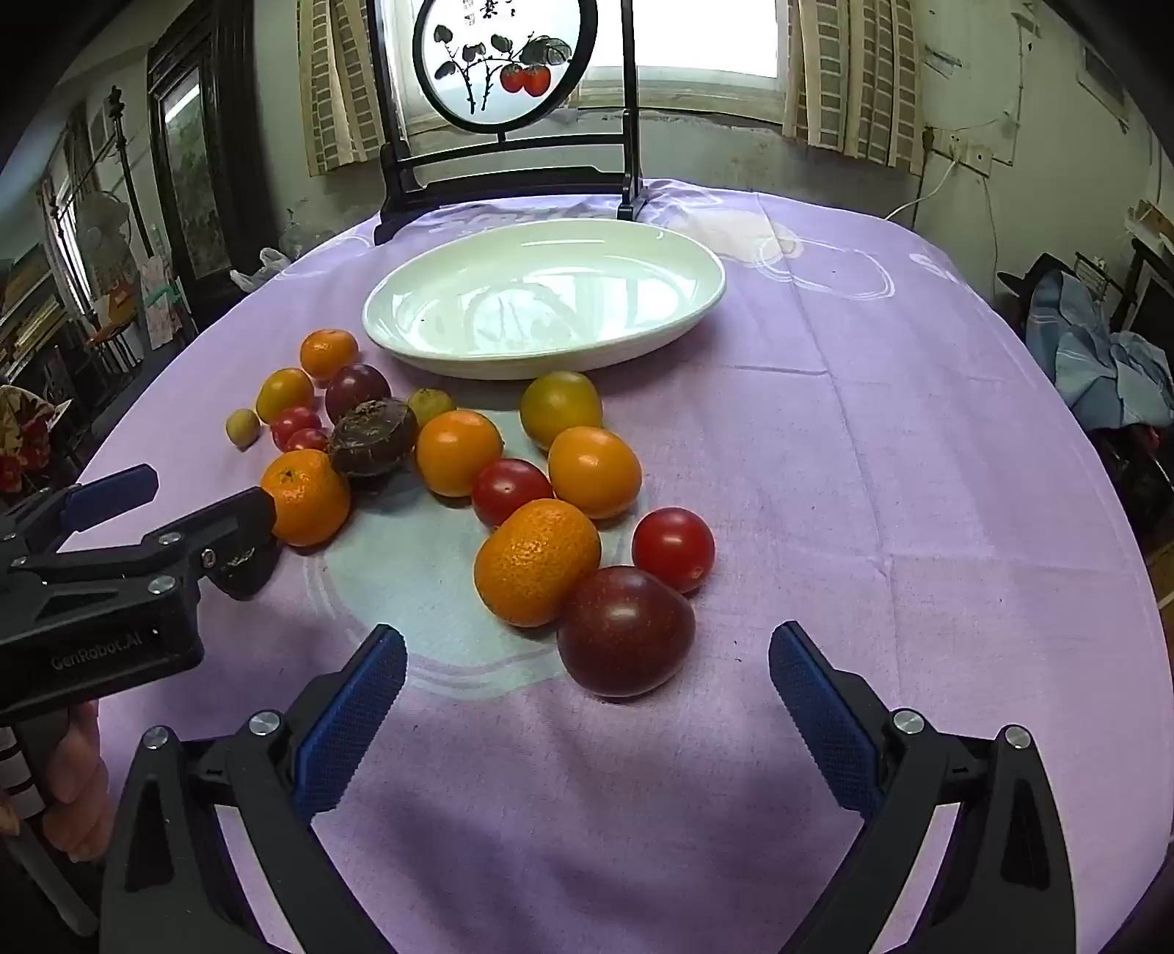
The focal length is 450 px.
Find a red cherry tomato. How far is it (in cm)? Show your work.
Position in the image: (673, 538)
Opposite edges: (638, 525), (712, 567)
Apparent span = √((712 − 638)² + (567 − 525)²) = 85 px
Physical span ≈ 2.9 cm
Distance from the camera = focal length × physical span / apparent span = 450 × 2.9 / 85 = 15.4 cm
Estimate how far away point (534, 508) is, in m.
0.143
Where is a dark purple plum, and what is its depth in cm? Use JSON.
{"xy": [626, 632], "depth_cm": 11.7}
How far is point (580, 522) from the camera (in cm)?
14.3
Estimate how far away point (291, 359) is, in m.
0.301
